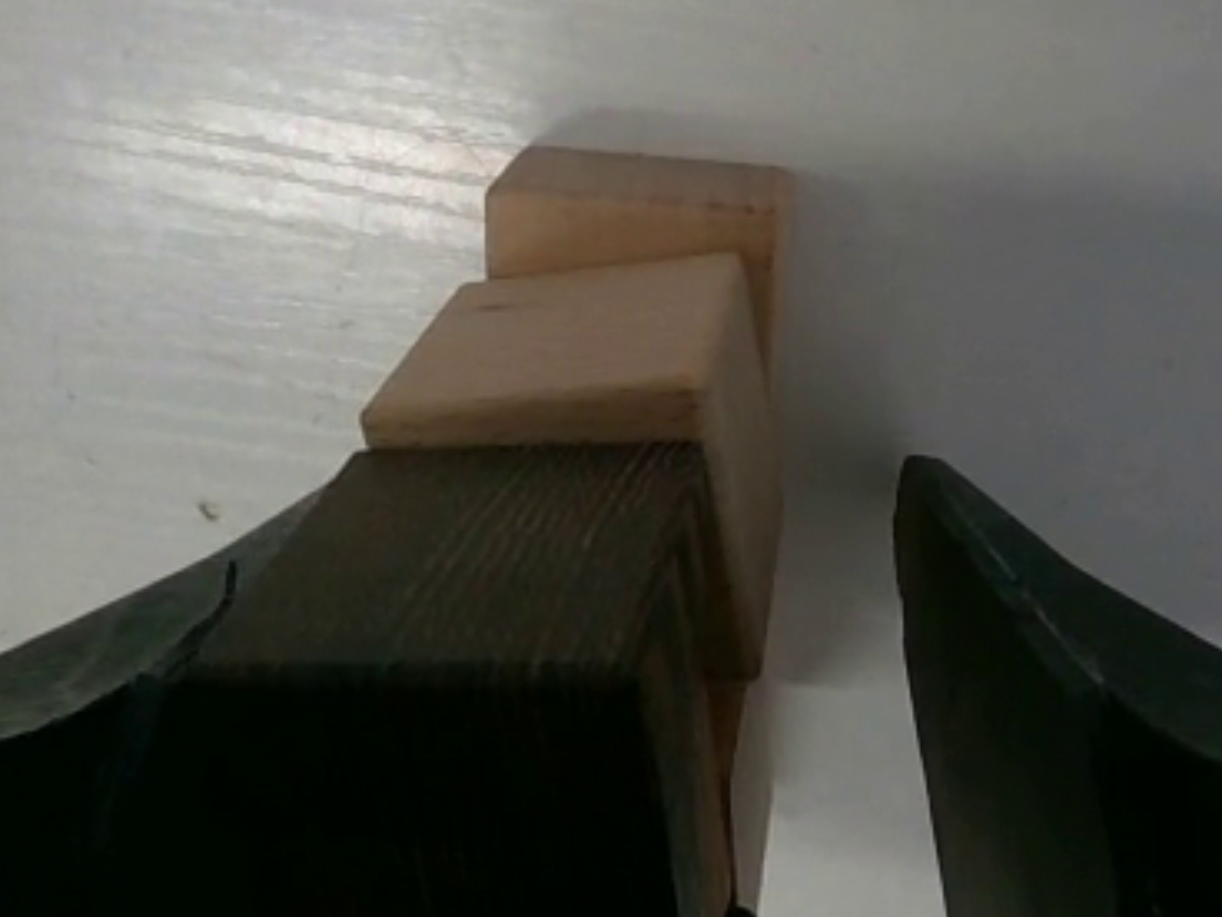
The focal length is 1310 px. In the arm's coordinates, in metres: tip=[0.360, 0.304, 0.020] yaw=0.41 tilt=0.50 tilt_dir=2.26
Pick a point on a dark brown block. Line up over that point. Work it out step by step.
Dark brown block: pixel (496, 632)
Where the gripper would land: (658, 487)
Offset right in the picture ~ 0.004 m
Offset up in the picture ~ 0.029 m (as if seen from straight overhead; perspective puts the point's pixel below the landing spot)
Picture right, in the arm's axes = (cos(yaw), sin(yaw)) = (cos(0.41), sin(0.41)) = (0.917, 0.399)
Picture up, in the arm's axes = (-sin(yaw), cos(yaw)) = (-0.399, 0.917)
Move = offset right * picture right + offset up * picture up = 0.004 * (0.917, 0.399) + 0.029 * (-0.399, 0.917) = (-0.008, 0.028) m
New position = tip + move = (0.360, 0.304) + (-0.008, 0.028) = (0.352, 0.332) m
Distance to move = sqrt((-0.008)**2 + 0.028**2) = 0.029 m
Lined up to begin with (within 0.02 m)? 0.029 >= 0.02, so no
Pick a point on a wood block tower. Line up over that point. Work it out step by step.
Wood block tower: pixel (579, 367)
Where the gripper would land: (658, 487)
Offset right in the picture ~ 0.001 m
Offset up in the picture ~ 0.031 m
Picture right, in the arm's axes = (cos(yaw), sin(yaw)) = (cos(0.41), sin(0.41)) = (0.917, 0.399)
Picture up, in the arm's axes = (-sin(yaw), cos(yaw)) = (-0.399, 0.917)
Move = offset right * picture right + offset up * picture up = 0.001 * (0.917, 0.399) + 0.031 * (-0.399, 0.917) = (-0.011, 0.029) m
New position = tip + move = (0.360, 0.304) + (-0.011, 0.029) = (0.349, 0.333) m
Distance to move = sqrt((-0.011)**2 + 0.029**2) = 0.031 m
Lined up to begin with (within 0.02 m)? 0.031 >= 0.02, so no
